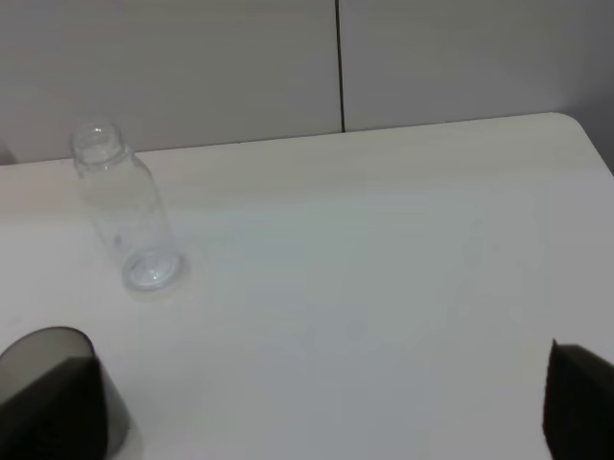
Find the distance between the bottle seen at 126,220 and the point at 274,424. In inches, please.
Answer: 8.4
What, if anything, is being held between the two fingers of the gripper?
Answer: Nothing
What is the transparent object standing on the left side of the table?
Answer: A clear bottle
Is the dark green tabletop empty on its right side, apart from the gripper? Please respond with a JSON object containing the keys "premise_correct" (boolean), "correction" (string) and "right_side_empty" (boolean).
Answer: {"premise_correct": false, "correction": "The tabletop is white, not dark green.", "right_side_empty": true}
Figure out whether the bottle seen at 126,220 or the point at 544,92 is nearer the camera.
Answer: bottle seen at 126,220
